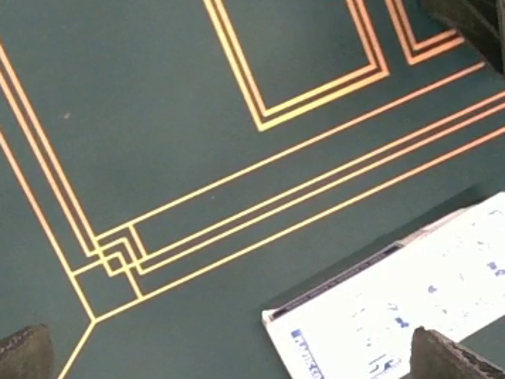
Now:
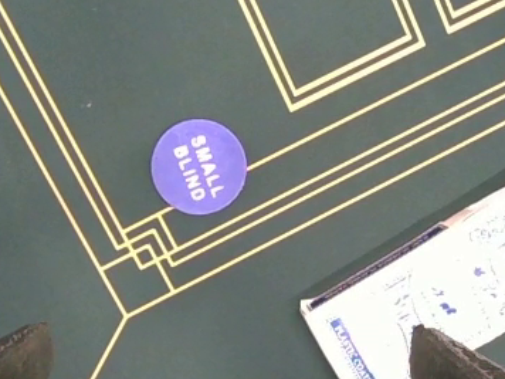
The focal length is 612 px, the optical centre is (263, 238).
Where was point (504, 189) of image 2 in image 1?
[457, 212]
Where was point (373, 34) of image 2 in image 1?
[340, 62]
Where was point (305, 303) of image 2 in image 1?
[267, 313]
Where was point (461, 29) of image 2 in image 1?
[422, 61]
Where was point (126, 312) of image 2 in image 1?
[94, 318]
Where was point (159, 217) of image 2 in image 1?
[130, 227]
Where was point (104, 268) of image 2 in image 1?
[74, 274]
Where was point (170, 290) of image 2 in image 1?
[138, 297]
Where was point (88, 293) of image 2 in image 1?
[58, 297]
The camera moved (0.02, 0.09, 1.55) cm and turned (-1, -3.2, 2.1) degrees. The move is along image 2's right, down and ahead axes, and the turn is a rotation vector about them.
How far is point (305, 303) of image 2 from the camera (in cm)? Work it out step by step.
Same point in image 1: (267, 313)
Lens distortion: small
Without the rotation = (267, 313) rotated by (1, 3.2, -2.1) degrees = (304, 301)
Shift in y = 301 - 303 = -2 px, too small to triangulate
Estimated depth ≈ 32.0 cm
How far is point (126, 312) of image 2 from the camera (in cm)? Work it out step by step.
Same point in image 1: (94, 318)
Lens distortion: small
Without the rotation = (94, 318) rotated by (1, 3.2, -2.1) degrees = (133, 312)
Shift in x = 133 - 126 = 7 px, too small to triangulate
Estimated depth ≈ 31.4 cm
